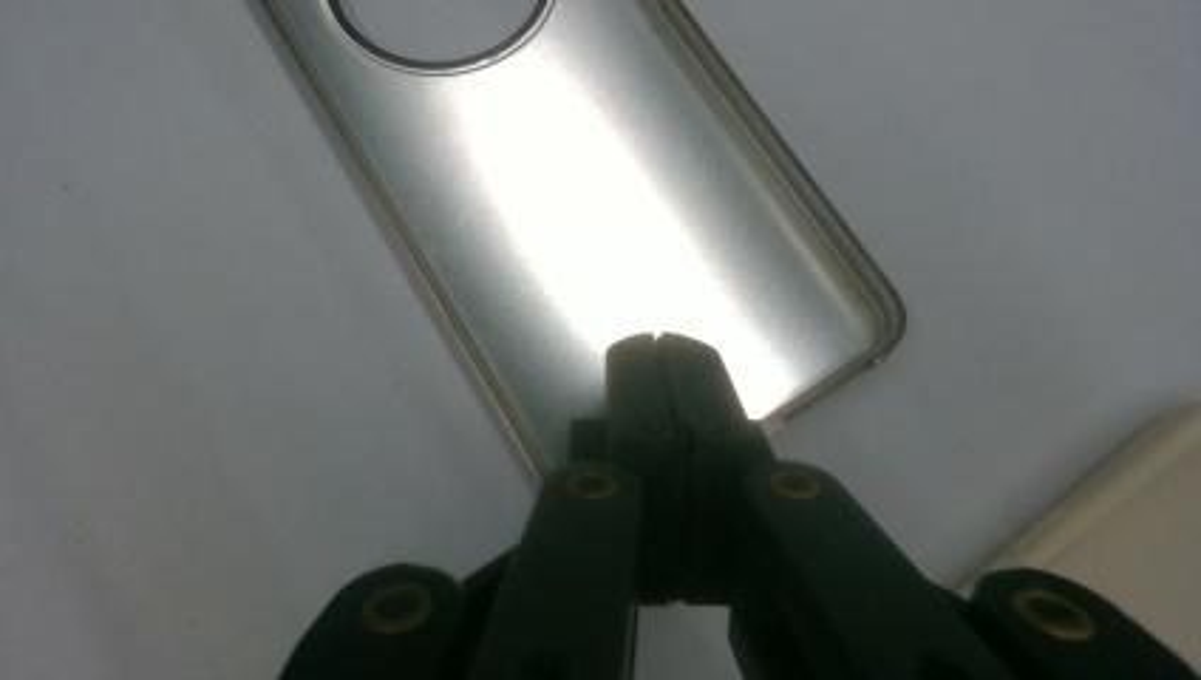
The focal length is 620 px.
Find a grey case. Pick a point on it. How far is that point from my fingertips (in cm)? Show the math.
Where the fingertips would meet: at (648, 375), depth ≈ 11.2 cm
Grey case: at (596, 171), depth ≈ 13.7 cm
Forward = object depth − fingertip depth = 13.7 − 11.2 = 2.5 cm
Right of the fingertips ≈ -1.0 cm
Down from the fingertips ≈ -4.4 cm
Total distance = √(forward² + right² + down²) = √(2.5² + (-1.0)² + (-4.4)²) = 5.2 cm
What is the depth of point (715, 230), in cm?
13.4
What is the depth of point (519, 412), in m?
0.125
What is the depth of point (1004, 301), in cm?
13.1
